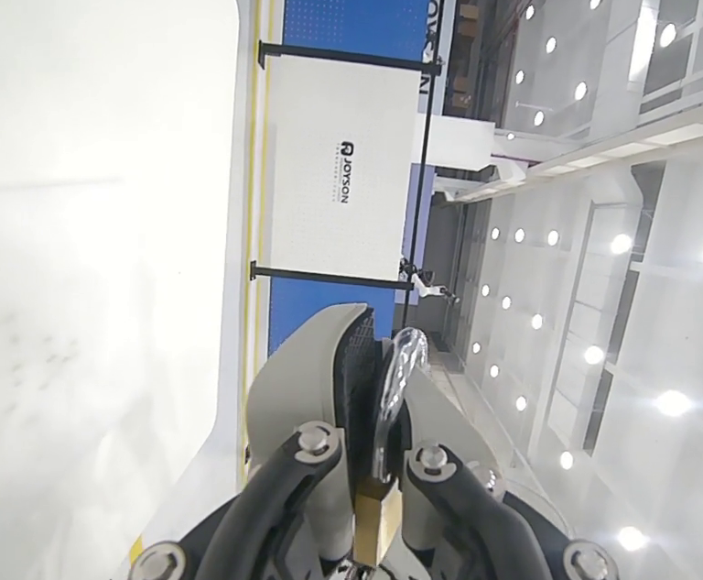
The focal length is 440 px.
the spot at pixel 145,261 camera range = 421 millimetres
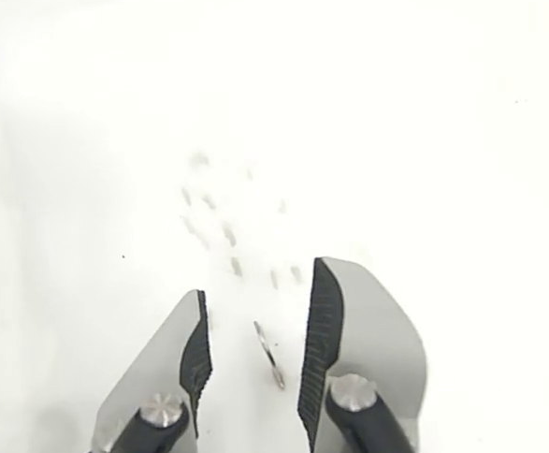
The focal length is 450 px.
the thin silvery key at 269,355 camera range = 172 millimetres
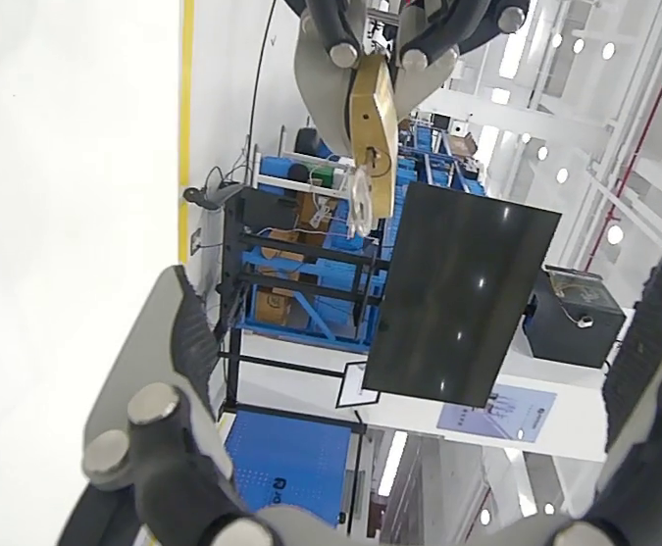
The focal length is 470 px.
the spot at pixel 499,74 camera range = 6146 millimetres
